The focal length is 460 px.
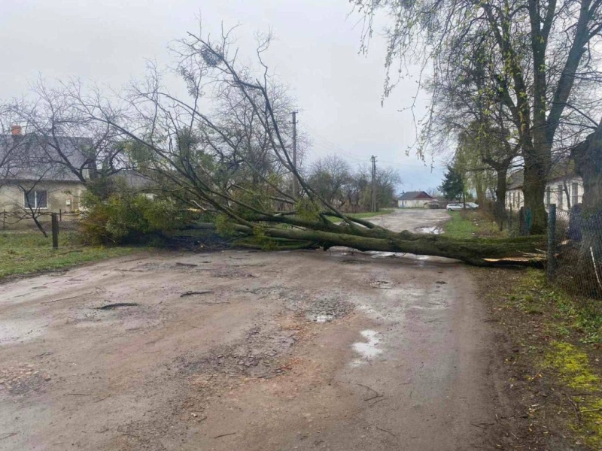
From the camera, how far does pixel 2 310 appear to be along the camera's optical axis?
6941mm

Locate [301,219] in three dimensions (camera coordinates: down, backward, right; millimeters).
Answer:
(-175, -14312, 12)

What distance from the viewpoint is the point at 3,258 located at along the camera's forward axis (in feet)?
40.9

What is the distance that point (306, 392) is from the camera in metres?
4.01

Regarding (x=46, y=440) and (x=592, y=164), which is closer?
(x=46, y=440)

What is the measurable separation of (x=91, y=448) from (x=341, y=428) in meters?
1.73

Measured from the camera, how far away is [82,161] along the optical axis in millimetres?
23797

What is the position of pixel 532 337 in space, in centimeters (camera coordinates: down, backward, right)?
(132, -544, 272)

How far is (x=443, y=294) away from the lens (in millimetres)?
8328

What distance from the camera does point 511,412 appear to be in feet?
11.8

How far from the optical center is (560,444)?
123 inches

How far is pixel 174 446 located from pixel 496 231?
20.3m

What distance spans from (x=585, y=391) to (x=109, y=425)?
3.86 m

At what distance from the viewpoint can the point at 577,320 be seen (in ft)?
19.5

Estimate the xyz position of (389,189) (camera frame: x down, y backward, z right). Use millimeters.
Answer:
(-6213, -78688, 15053)

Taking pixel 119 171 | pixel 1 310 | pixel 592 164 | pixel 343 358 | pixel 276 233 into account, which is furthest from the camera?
pixel 119 171

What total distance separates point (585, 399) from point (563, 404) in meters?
0.22

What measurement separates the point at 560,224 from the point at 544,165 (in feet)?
9.42

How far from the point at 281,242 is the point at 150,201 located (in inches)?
165

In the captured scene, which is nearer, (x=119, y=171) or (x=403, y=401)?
(x=403, y=401)

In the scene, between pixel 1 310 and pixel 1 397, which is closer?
pixel 1 397

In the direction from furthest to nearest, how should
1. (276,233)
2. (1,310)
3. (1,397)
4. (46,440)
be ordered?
(276,233), (1,310), (1,397), (46,440)

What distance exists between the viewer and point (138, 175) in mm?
16531
